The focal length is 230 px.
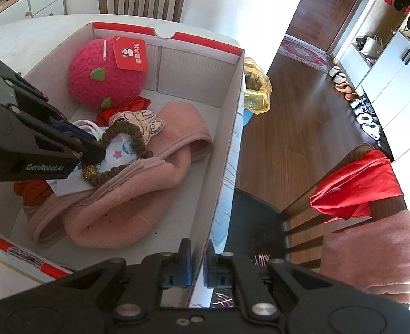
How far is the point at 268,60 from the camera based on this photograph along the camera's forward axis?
121.9cm

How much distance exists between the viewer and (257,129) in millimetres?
1410

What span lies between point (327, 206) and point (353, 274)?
15.1cm

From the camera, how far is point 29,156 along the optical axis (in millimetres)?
84

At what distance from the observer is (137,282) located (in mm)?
66

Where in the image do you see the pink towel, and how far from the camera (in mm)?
[128,207], 196 mm

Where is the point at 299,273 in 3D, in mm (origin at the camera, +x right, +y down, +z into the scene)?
(34, 37, 70)

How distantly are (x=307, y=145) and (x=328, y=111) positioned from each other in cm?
58.8

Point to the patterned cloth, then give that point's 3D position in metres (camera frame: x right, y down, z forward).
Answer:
(117, 154), at (-0.078, -0.013, 0.197)

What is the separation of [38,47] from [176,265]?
553 millimetres

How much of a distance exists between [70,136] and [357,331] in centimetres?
18.3

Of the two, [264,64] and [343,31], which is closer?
[264,64]

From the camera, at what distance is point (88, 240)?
17.5 cm

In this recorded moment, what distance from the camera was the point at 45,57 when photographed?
18.5cm

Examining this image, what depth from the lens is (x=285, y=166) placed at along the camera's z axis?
4.248 ft

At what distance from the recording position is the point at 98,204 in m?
0.173

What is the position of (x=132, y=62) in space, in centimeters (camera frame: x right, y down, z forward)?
(-7.9, -11.8, 23.1)

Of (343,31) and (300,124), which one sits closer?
(300,124)

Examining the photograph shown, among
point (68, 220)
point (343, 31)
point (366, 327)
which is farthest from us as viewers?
point (343, 31)
